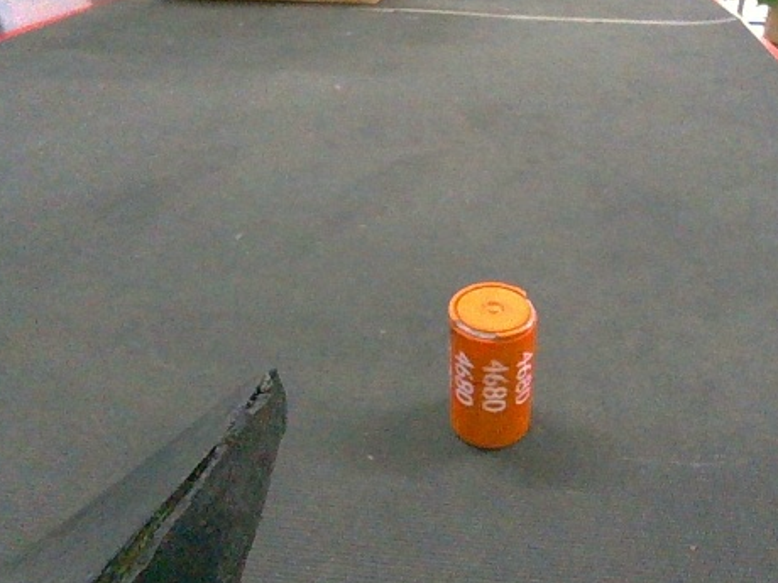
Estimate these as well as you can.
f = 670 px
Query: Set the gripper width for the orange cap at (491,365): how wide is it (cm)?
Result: 4.3 centimetres
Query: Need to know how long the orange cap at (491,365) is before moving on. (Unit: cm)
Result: 9.1 centimetres
